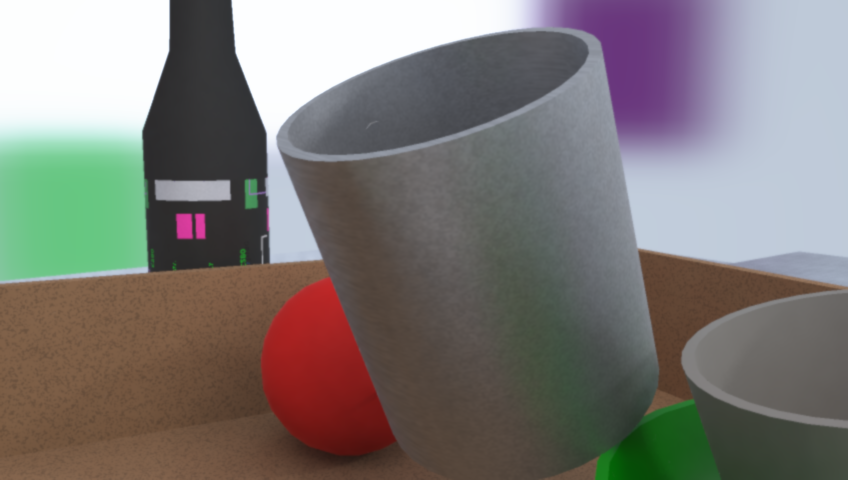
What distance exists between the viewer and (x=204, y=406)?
0.349 meters

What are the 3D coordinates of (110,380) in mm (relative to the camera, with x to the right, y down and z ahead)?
(-137, 61, 328)

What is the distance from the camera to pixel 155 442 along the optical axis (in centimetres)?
32.9

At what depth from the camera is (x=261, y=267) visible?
35.3cm

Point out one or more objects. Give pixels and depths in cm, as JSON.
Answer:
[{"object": "mug", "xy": [483, 249], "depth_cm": 16.1}]

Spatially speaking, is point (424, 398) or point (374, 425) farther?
point (374, 425)

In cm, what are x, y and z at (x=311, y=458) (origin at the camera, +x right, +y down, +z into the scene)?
(-4.7, 9.1, 31.3)

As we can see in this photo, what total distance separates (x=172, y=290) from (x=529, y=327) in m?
0.214

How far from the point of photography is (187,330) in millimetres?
341

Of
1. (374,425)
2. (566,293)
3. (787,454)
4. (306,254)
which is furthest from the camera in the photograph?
(306,254)

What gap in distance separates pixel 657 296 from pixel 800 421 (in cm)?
25.9

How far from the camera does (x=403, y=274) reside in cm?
16.7

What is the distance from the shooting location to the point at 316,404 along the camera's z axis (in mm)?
285

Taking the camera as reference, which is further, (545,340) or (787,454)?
(545,340)

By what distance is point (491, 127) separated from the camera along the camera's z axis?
15.0 centimetres

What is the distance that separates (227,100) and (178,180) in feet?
0.145

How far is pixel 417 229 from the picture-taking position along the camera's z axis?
159 mm

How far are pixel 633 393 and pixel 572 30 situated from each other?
3.74 inches
